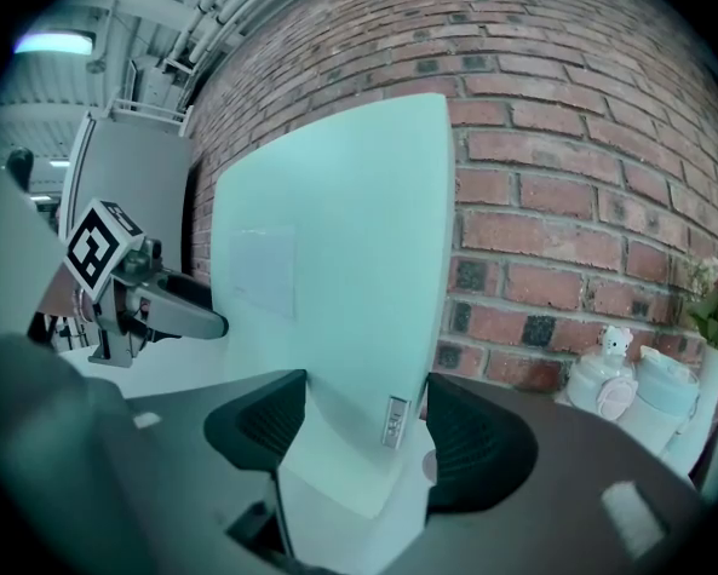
ok so the point at (259, 188) and the box seen at (338, 280), which one is further away from the camera in this shot
Reply in plain English. The point at (259, 188), by depth.
What's the camera's distance to the point at (430, 383)? Reply in plain English. I'd estimate 7.9 centimetres.
Would you say the point at (475, 160) is behind the point at (407, 349), depth-wise, from the camera's view? yes
